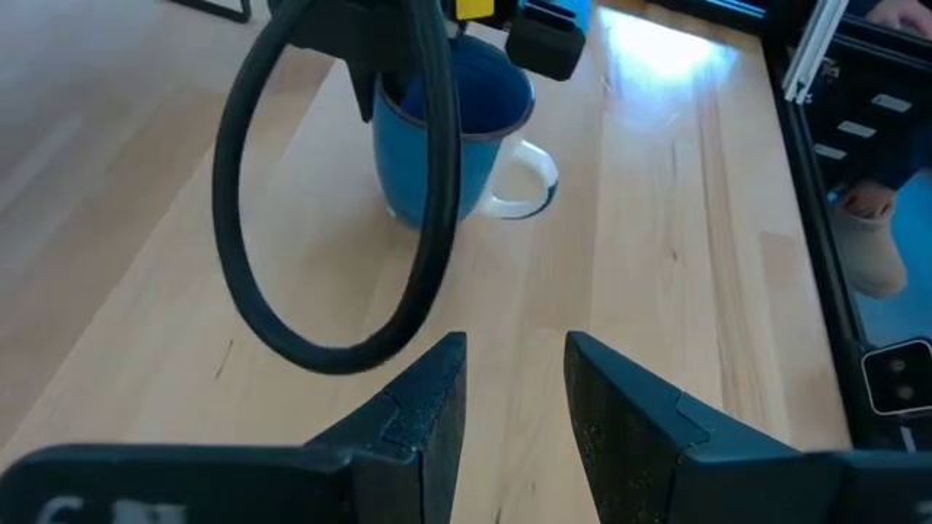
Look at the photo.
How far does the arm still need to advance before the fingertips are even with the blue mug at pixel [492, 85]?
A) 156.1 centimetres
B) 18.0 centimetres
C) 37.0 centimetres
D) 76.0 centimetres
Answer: B
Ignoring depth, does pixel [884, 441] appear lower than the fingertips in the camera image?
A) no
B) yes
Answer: B
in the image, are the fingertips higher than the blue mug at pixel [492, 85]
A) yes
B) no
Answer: B
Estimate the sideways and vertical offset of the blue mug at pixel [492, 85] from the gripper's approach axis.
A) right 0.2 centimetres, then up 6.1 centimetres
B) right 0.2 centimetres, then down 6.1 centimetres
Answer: A
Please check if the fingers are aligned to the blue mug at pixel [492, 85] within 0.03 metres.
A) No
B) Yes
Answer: A
